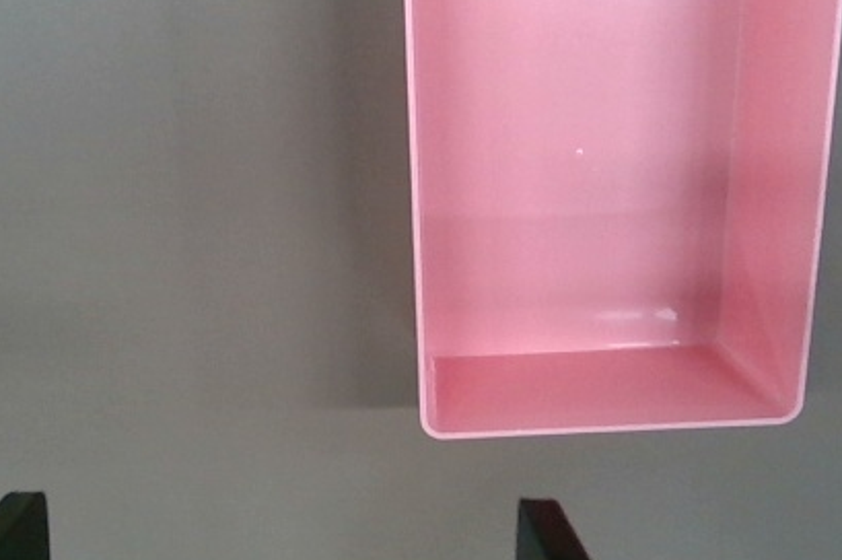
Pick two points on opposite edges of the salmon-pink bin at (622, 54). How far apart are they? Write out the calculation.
True span ≈ 25.5 cm
Opposite edges: (412, 169), (828, 151)
Span in pixels = √((828 − 412)² + (169 − 151)²) = 416 px
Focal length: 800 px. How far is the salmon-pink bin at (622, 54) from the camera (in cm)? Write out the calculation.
Distance = focal length × true span / span in pixels = 800 × 25.5 / 416 = 49.0 cm
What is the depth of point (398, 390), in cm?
61.1
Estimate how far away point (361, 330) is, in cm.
59.9
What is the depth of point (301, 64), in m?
0.548
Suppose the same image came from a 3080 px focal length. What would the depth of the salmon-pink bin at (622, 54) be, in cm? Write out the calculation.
Distance = focal length × true span / span in pixels = 3080 × 25.5 / 416 = 188.8 cm
